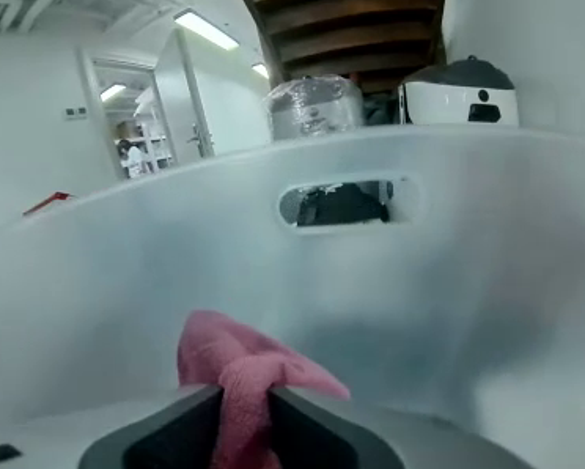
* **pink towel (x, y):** 231,455
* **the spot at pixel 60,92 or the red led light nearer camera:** not in this picture
